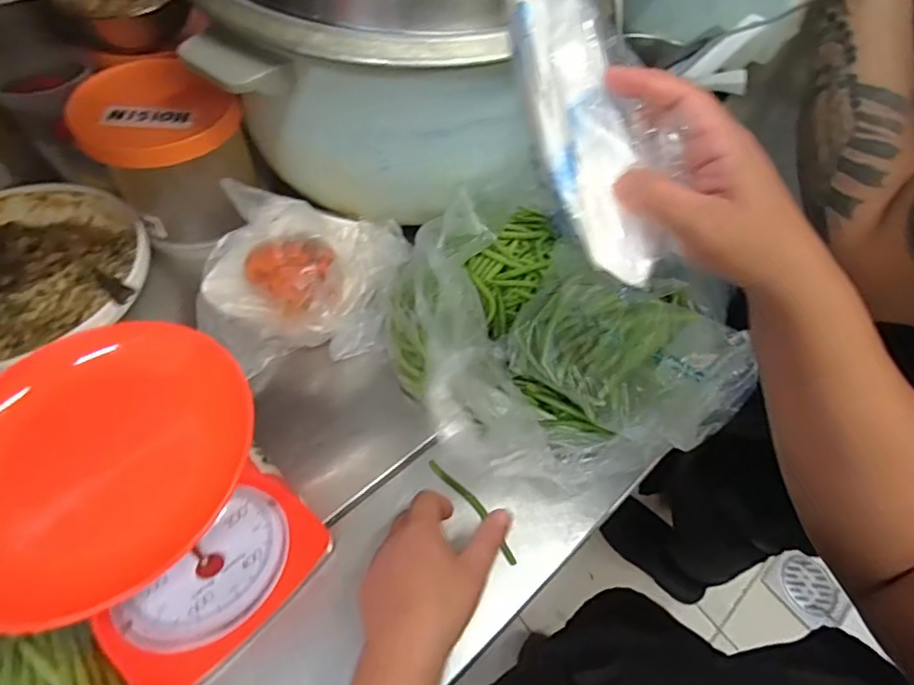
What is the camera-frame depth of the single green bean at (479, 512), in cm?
44.1
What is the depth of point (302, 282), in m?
0.485
